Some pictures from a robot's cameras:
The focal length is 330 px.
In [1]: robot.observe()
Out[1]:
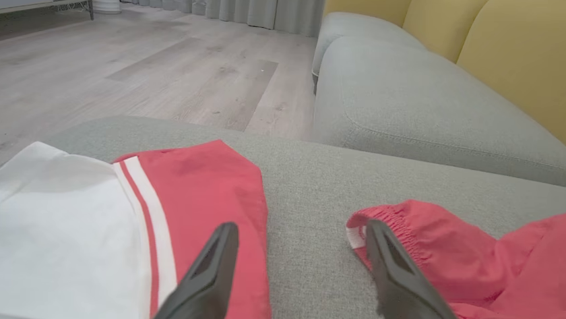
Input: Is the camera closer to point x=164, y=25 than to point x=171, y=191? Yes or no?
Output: No.
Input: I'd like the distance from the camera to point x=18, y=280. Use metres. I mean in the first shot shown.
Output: 0.16 meters.
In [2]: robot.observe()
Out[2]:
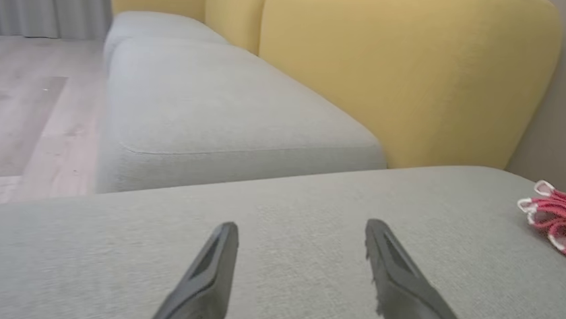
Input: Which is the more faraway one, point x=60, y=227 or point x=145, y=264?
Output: Point x=60, y=227.
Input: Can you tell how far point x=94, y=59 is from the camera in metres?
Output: 2.55 meters.
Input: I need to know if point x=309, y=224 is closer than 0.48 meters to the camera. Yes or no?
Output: Yes.
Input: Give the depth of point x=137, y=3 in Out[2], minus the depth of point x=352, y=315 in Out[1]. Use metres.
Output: 2.30 meters.
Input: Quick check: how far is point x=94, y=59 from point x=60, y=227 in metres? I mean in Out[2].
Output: 2.67 meters.
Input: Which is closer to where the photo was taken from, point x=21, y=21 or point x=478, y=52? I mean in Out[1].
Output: Point x=478, y=52.
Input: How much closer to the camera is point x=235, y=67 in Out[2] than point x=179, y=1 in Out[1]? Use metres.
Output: 2.59 meters.
